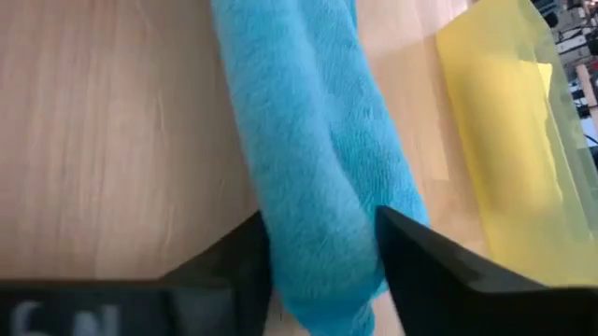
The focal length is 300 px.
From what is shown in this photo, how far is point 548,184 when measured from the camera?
231mm

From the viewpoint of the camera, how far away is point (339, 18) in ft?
0.420

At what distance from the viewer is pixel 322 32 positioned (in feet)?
0.405

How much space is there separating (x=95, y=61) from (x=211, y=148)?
0.041m

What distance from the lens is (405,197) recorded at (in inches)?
4.43

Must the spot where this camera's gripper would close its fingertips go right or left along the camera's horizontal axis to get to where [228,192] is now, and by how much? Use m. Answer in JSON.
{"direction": "left", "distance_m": 0.035}

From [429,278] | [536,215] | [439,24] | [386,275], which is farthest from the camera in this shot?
[439,24]

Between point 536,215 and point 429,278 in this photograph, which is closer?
point 429,278

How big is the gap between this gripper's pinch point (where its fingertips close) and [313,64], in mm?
58

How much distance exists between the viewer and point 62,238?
73mm

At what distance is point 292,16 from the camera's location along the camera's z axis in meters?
0.109

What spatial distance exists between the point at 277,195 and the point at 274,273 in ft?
0.076

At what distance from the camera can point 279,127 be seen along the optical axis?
95 mm

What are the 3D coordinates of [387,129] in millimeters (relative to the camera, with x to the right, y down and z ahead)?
(35, -15, 120)

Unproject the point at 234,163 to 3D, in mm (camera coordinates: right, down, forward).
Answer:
(-23, -1, 110)

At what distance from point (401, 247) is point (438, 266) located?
0.057ft

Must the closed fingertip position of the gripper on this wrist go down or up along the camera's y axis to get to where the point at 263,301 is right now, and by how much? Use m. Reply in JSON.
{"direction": "down", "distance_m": 0.021}

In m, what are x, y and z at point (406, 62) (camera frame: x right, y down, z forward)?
(0.082, -0.080, 0.227)

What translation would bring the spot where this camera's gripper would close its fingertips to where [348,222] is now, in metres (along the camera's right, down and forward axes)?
(0.004, -0.002, -0.019)

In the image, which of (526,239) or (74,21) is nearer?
(74,21)

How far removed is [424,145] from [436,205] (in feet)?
0.145

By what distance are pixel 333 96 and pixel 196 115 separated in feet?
0.168

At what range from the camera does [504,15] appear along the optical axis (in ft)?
0.796

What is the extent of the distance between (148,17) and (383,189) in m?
0.099

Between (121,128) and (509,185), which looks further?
(509,185)

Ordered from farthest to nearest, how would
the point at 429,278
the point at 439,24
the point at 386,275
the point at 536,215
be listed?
the point at 439,24 → the point at 536,215 → the point at 386,275 → the point at 429,278

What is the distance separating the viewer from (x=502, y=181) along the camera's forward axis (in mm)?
255
